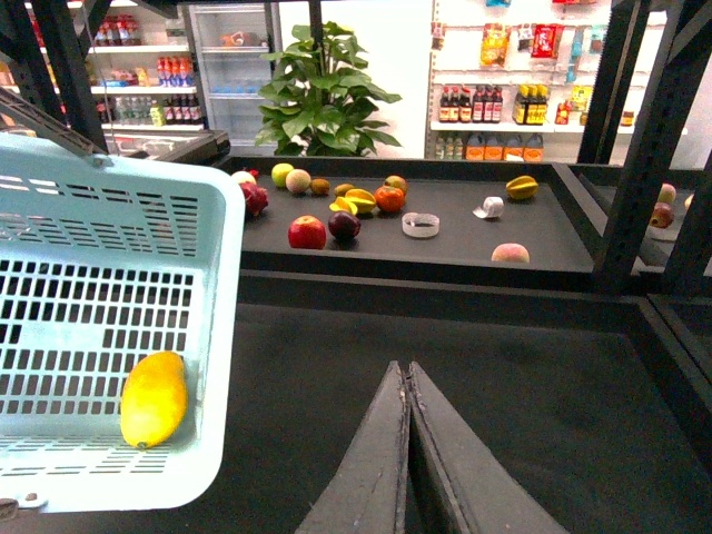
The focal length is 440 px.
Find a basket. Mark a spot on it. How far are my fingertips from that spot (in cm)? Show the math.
Where the fingertips would meet: at (391, 372), depth: about 10.0 cm
Basket: at (112, 279), depth: about 53.1 cm
Forward = object depth - fingertip depth = 53.1 - 10.0 = 43.1 cm
Right of the fingertips: about -30.2 cm
Down from the fingertips: about -1.4 cm
Total distance = sqrt(forward^2 + right^2 + down^2) = sqrt(43.1^2 + (-30.2)^2 + (-1.4)^2) = 52.6 cm
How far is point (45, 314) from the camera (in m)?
0.514
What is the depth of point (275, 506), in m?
0.539
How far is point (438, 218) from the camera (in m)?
1.200
